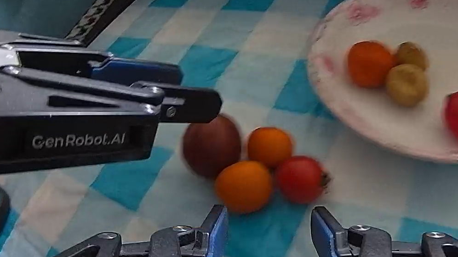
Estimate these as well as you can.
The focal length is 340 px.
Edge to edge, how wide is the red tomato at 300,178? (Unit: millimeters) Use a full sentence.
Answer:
The real width of the red tomato at 300,178 is roughly 28 millimeters.
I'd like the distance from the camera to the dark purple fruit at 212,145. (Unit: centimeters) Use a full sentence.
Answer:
The dark purple fruit at 212,145 sits 20.6 centimeters from the camera.
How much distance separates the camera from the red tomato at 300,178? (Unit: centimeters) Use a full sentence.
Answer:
Looking through the camera, the red tomato at 300,178 is about 19.1 centimeters away.
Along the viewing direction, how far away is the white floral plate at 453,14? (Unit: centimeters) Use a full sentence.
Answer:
The range from the camera to the white floral plate at 453,14 is 24.9 centimeters.
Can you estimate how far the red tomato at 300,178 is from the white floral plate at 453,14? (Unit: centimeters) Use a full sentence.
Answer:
From the white floral plate at 453,14 to the red tomato at 300,178 it is 19.7 centimeters.
